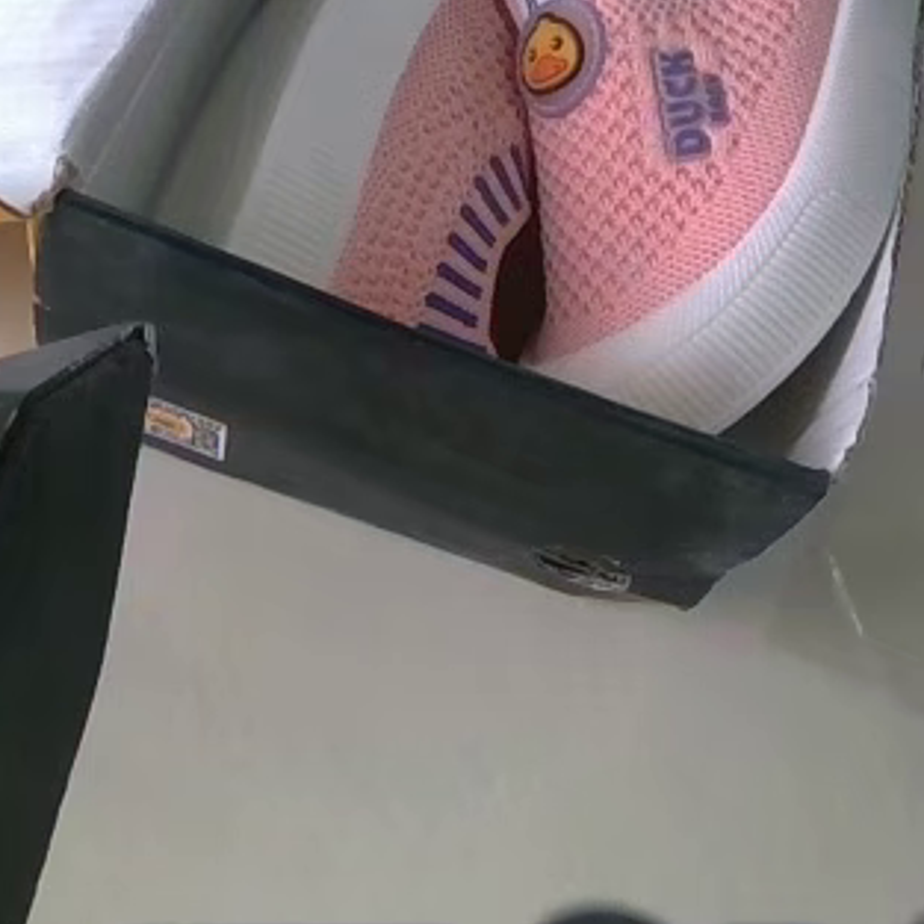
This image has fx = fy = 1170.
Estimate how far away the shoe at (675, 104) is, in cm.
21.5
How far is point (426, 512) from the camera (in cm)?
21.6
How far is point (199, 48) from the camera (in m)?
0.21
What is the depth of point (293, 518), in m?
0.23
